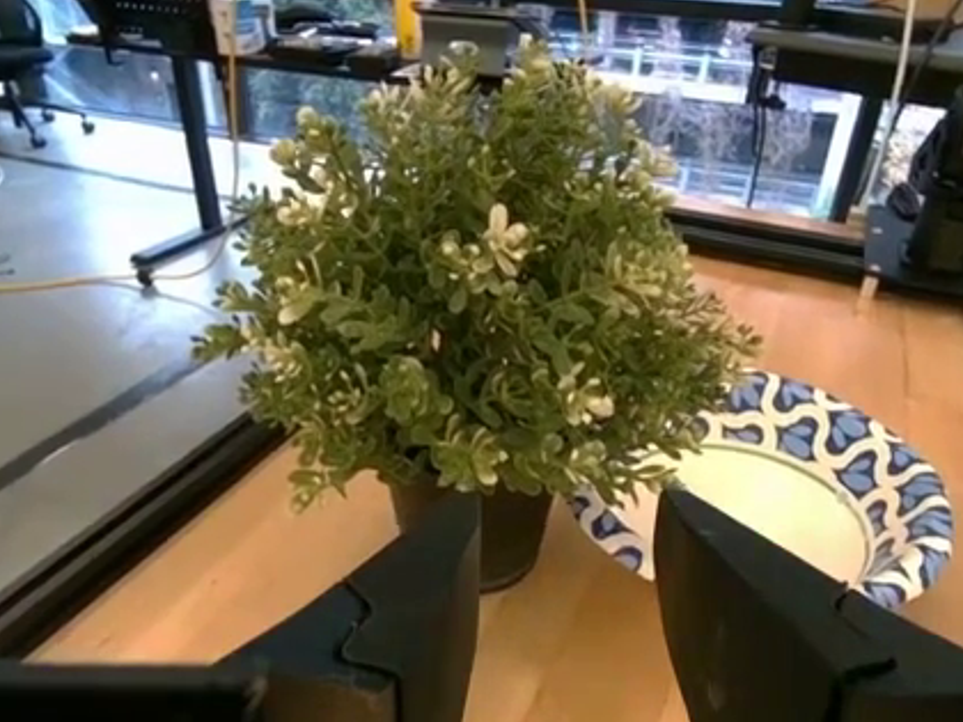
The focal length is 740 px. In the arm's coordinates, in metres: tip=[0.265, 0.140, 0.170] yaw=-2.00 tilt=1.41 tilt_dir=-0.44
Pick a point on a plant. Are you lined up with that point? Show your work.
Plant: pixel (487, 319)
Where the gripper would land if lowered vertically: below the image
Offset right in the image ≈ -0.015 m
Offset up in the image ≈ 0.126 m
Image right, in the arm's axes = (cos(yaw), sin(yaw)) = (cos(-2.00), sin(-2.00)) = (-0.416, -0.909)
Image up, in the arm's axes = (-sin(yaw), cos(yaw)) = (0.909, -0.416)
Move = offset right × image right + offset up × image up = -0.015 × (-0.416, -0.909) + 0.126 × (0.909, -0.416) = (0.121, -0.039) m
Goal = tip + move = (0.265, 0.140) + (0.121, -0.039) = (0.386, 0.101) m
Length of the move = √(0.121² + (-0.039)²) = 0.127 m
Lined up (within 0.02 m)? 0.127 ≥ 0.02, so no
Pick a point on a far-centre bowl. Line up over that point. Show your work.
Far-centre bowl: pixel (808, 471)
Where the gripper would land if lowered vertically: below the image
Offset right in the image ≈ 0.170 m
Offset up in the image ≈ 0.263 m
Image right, in the arm's axes = (cos(yaw), sin(yaw)) = (cos(-2.00), sin(-2.00)) = (-0.416, -0.909)
Image up, in the arm's axes = (-sin(yaw), cos(yaw)) = (0.909, -0.416)
Move = offset right × image right + offset up × image up = 0.170 × (-0.416, -0.909) + 0.263 × (0.909, -0.416) = (0.168, -0.264) m
Goal = tip + move = (0.265, 0.140) + (0.168, -0.264) = (0.433, -0.124) m
Length of the move = √(0.168² + (-0.264)²) = 0.313 m
Lined up already (within 0.02 m)? 0.313 ≥ 0.02, so no
